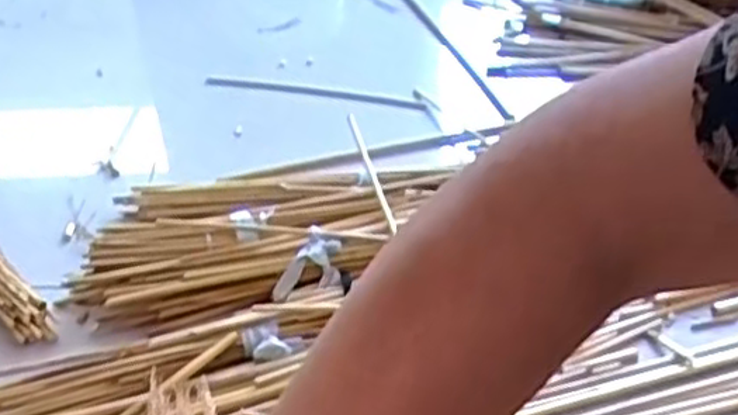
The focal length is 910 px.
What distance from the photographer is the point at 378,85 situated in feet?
6.351

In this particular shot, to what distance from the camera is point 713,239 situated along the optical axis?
0.279 metres

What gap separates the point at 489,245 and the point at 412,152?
89.9cm

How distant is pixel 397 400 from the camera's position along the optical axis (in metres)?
0.281

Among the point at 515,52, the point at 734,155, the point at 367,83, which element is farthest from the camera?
the point at 367,83

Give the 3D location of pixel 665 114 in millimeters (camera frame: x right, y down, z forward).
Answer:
(92, -29, 283)

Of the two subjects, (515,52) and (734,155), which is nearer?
(734,155)

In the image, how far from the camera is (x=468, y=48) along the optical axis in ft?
5.390

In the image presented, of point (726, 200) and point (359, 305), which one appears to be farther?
point (359, 305)

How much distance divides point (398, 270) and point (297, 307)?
565mm

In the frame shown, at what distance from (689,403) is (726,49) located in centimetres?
56.7

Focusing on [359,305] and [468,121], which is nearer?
[359,305]

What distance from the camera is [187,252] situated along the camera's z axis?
2.985 feet

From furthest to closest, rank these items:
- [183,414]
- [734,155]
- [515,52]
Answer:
[515,52] > [183,414] > [734,155]

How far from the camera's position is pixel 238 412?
2.510ft

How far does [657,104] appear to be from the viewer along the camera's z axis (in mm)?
287

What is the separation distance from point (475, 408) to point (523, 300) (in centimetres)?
3.9

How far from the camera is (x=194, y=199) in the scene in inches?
40.17

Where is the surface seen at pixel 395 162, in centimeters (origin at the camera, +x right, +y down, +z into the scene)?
(3.4, -5.8, 117.3)

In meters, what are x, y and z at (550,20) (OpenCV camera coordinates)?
(0.334, -0.345, 1.668)

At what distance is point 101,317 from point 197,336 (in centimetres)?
10.1

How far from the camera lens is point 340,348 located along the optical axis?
296mm
